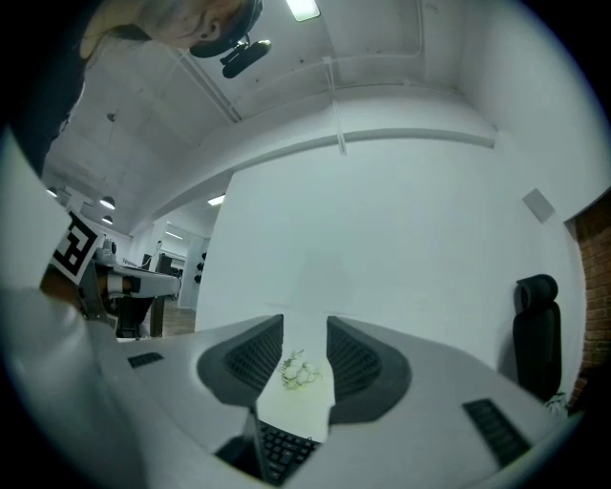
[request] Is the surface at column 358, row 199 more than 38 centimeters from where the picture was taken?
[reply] Yes.
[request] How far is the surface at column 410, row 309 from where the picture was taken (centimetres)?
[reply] 47.7
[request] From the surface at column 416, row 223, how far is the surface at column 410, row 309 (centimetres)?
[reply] 38.9
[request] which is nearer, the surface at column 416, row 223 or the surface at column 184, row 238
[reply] surface at column 416, row 223
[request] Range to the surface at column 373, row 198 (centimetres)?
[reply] 68.7
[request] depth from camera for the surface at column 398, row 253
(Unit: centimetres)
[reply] 56.5
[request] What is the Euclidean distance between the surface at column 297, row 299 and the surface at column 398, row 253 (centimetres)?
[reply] 50.5
